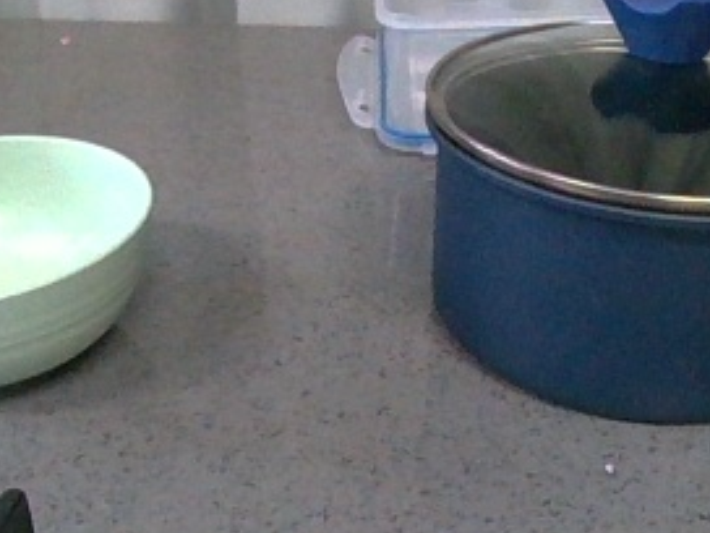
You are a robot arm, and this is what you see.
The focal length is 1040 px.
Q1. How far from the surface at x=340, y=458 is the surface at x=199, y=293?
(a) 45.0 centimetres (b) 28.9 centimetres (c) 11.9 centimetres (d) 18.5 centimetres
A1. (c)

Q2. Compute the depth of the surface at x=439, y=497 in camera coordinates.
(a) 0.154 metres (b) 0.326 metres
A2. (b)

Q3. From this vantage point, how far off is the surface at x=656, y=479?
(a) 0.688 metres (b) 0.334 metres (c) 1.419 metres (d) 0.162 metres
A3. (b)

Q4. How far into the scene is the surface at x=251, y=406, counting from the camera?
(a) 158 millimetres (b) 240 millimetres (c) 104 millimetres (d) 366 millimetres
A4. (d)

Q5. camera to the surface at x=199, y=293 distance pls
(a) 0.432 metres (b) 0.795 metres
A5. (a)

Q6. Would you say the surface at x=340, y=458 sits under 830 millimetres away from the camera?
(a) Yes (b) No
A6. (a)

